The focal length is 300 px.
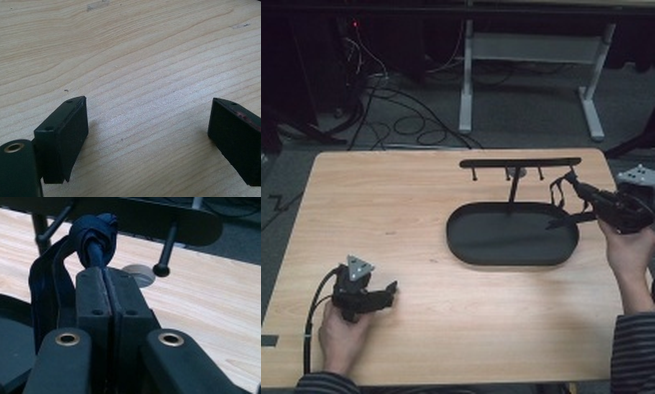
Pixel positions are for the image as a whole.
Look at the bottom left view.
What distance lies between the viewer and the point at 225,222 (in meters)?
1.646

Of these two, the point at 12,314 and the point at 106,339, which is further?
the point at 12,314

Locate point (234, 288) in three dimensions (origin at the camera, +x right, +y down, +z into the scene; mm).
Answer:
(129, -9, 401)

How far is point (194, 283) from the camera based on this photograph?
1.333ft

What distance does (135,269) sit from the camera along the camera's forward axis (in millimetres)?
422

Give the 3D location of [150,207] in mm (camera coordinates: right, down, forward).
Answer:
(11, -51, 172)

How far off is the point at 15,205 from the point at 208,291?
0.274 m

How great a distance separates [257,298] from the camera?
391mm

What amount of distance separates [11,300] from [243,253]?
1.327m

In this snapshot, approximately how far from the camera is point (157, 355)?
2.73 inches

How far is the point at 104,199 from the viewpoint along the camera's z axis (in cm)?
17.5

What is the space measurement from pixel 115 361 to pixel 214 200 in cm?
187.5

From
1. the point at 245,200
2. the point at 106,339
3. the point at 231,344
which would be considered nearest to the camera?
the point at 106,339

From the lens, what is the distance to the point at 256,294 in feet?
1.300

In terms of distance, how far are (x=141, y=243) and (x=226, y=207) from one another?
1454 millimetres

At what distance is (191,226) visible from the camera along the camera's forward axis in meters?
0.173

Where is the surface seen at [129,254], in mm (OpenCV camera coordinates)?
(-4, -61, 444)

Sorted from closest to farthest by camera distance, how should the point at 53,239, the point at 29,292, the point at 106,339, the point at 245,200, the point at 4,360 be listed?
the point at 106,339 → the point at 4,360 → the point at 29,292 → the point at 53,239 → the point at 245,200

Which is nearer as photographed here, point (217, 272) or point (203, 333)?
point (203, 333)

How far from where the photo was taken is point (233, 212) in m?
1.713

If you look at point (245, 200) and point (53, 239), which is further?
point (245, 200)

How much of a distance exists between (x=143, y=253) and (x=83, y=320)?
1.235 ft

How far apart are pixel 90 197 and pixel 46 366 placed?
0.453 feet
